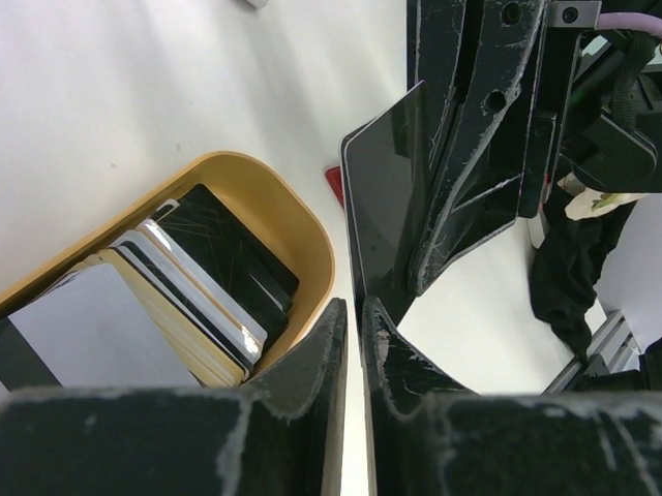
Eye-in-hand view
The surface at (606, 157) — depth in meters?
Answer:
0.253 m
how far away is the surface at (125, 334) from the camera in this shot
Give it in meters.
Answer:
0.172 m
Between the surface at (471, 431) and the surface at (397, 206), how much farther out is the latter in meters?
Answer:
0.121 m
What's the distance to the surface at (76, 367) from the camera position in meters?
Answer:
0.165 m
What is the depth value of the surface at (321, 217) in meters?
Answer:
0.339 m
